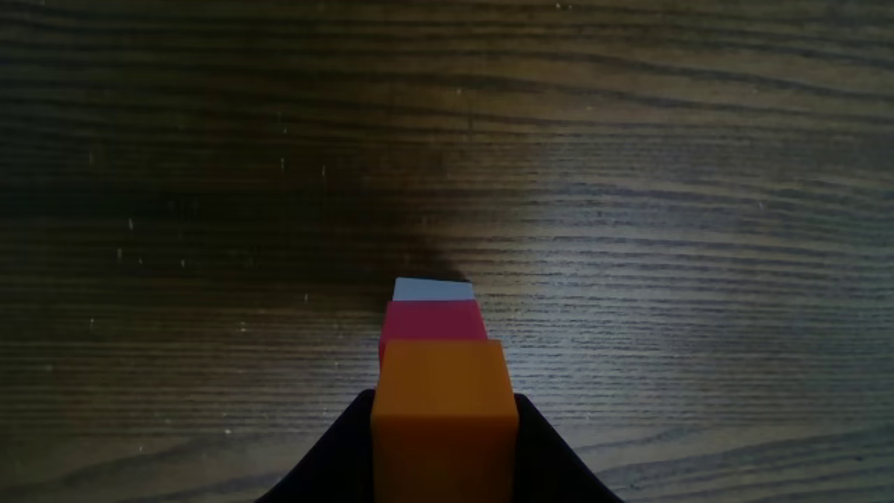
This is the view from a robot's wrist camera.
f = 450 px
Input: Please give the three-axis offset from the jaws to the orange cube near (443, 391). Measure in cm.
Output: It needs 0.1 cm to the right, 1.6 cm up and 0.8 cm back.
